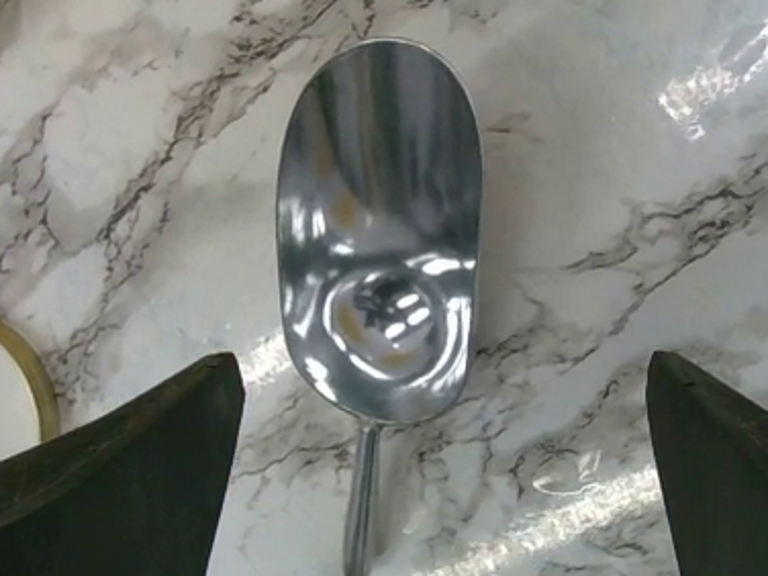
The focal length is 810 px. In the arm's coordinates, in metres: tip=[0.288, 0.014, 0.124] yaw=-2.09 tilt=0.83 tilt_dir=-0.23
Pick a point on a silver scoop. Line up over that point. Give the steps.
Silver scoop: at (378, 176)
Where the gripper would land: (562, 300)
Gap right in the picture ≈ -0.038 m
Gap up in the picture ≈ 0.038 m
Picture right, in the arm's axes = (cos(yaw), sin(yaw)) = (cos(-2.09), sin(-2.09)) = (-0.496, -0.868)
Picture up, in the arm's axes = (-sin(yaw), cos(yaw)) = (0.868, -0.496)
Move = gap right × picture right + gap up × picture up = -0.038 × (-0.496, -0.868) + 0.038 × (0.868, -0.496) = (0.052, 0.014) m
New position = tip + move = (0.288, 0.014) + (0.052, 0.014) = (0.340, 0.028) m
Distance to move = √(0.052² + 0.014²) = 0.054 m
Lined up already (within 0.02 m)? 0.054 ≥ 0.02, so no
